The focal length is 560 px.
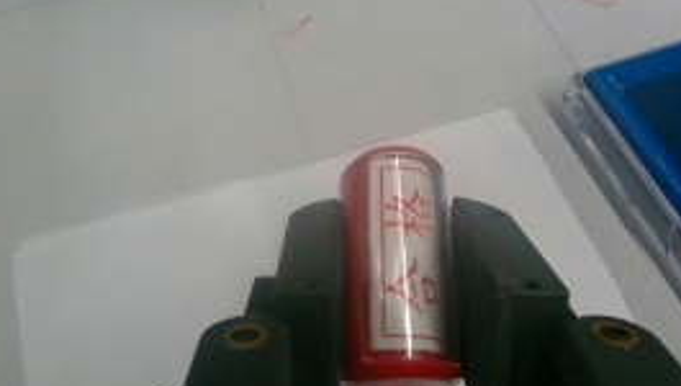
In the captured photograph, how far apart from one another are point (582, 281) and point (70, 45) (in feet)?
0.583

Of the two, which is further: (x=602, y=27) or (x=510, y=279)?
(x=602, y=27)

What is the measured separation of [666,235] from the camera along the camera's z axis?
5.77 inches

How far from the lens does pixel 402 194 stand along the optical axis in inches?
3.81

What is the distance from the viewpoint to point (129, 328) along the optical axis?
141 mm

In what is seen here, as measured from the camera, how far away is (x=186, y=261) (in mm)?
149

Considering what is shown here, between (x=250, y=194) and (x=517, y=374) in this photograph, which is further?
(x=250, y=194)

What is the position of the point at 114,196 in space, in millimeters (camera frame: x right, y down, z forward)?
(-66, 1, 163)

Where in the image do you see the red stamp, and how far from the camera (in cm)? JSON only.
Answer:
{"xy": [394, 268], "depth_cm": 9.0}

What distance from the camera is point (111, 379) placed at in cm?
13.5

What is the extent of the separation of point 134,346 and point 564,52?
16.0 centimetres

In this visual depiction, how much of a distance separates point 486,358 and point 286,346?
29 mm

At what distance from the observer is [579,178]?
0.536ft

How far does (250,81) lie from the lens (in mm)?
183

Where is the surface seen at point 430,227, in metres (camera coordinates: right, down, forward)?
(0.015, 0.006, 0.095)

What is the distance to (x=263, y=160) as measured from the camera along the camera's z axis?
169mm

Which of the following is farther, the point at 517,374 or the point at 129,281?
the point at 129,281

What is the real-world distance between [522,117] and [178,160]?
10.7 cm
